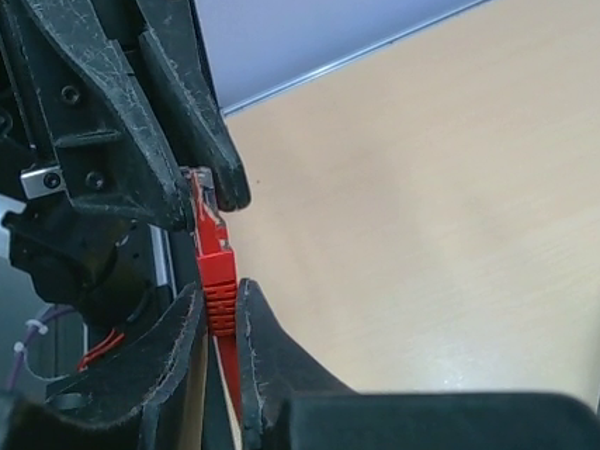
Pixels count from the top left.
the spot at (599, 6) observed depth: 57.6 cm
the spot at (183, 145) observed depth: 16.3 cm
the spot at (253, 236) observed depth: 51.5 cm
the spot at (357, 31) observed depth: 68.5 cm
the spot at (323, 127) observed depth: 58.4 cm
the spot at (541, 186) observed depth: 45.9 cm
